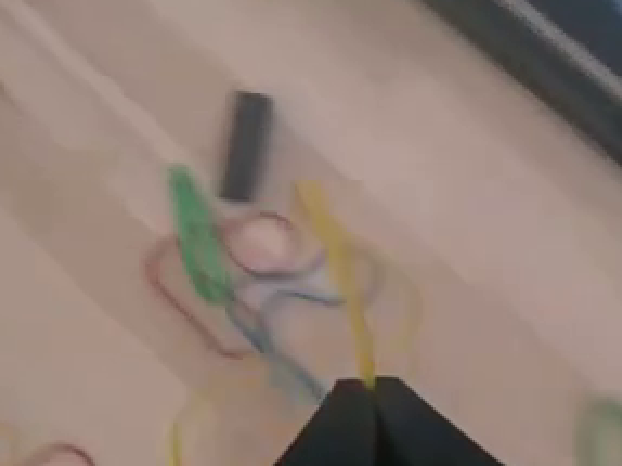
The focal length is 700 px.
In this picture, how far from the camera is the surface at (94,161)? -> 15.2 in.
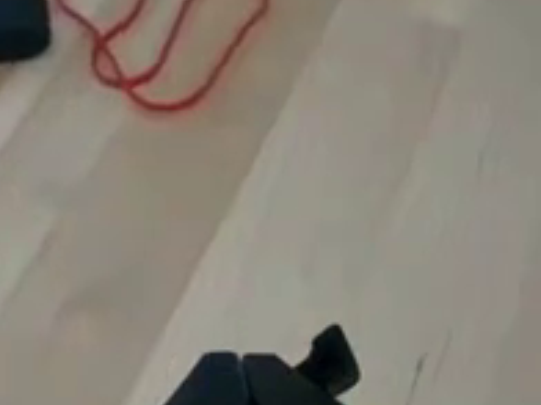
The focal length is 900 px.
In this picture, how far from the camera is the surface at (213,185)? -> 11.8 in.
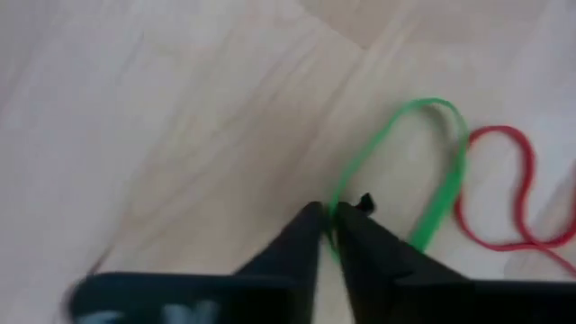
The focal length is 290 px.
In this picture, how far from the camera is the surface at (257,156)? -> 3.3 in.
